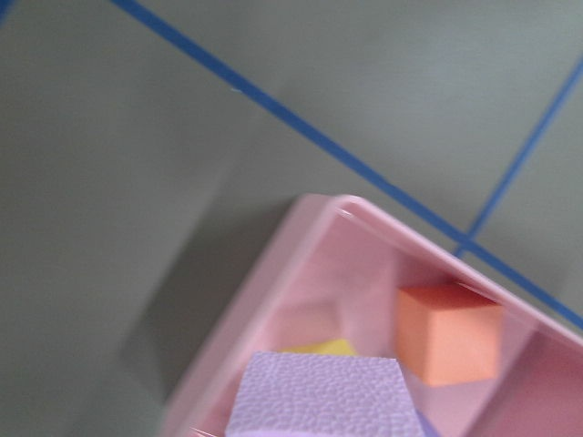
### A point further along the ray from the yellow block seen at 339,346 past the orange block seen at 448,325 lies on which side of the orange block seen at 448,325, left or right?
Right.

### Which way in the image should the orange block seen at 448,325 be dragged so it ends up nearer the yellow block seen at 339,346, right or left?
Left.

